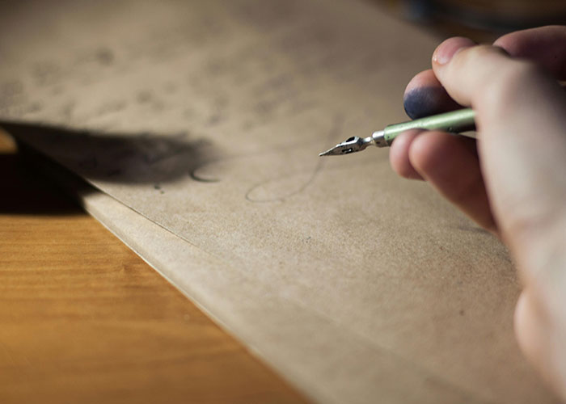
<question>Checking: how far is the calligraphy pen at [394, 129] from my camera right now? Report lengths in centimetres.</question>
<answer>31.0 centimetres</answer>
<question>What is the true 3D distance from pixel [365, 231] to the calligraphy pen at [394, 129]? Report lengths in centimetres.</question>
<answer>5.0 centimetres</answer>
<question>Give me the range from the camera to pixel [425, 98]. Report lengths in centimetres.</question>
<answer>31.5 centimetres</answer>
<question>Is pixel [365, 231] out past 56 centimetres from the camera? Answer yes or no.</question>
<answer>no</answer>
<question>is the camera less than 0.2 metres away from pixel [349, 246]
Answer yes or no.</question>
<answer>no</answer>
